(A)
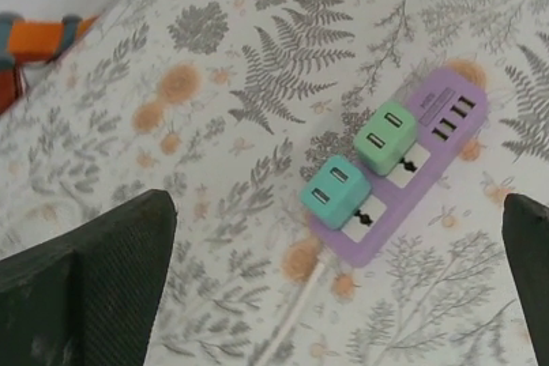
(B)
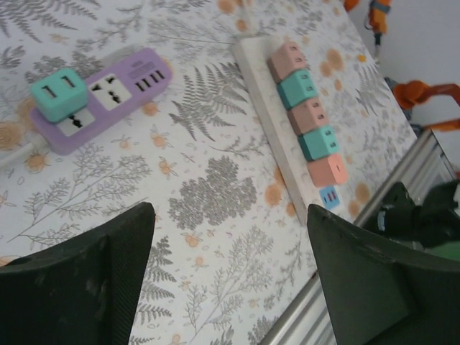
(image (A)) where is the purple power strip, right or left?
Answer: right
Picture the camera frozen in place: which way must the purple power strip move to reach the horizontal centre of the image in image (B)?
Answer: right
